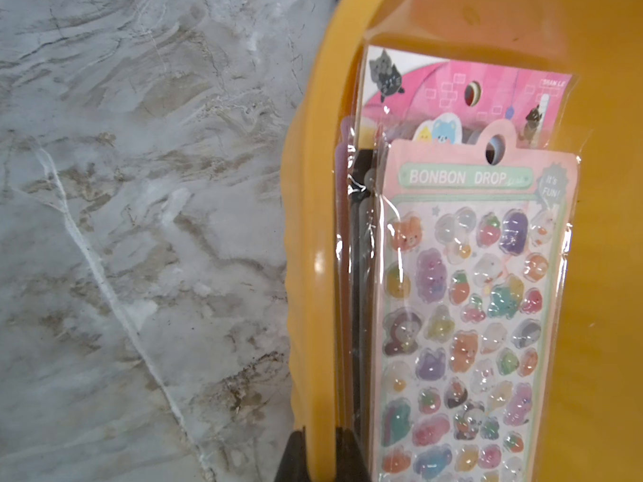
distance from camera to the spot at column 213, row 382: 0.184 m.
the spot at column 478, row 218 range from camera: 0.124 m.
larger camera distance the spot at column 71, row 291 or the spot at column 581, row 112: The spot at column 71, row 291.
the spot at column 466, row 182 depth estimate: 0.121 m.
depth reading for the spot at column 118, row 190: 0.222 m.
the spot at column 250, row 460 distance to camera: 0.171 m.
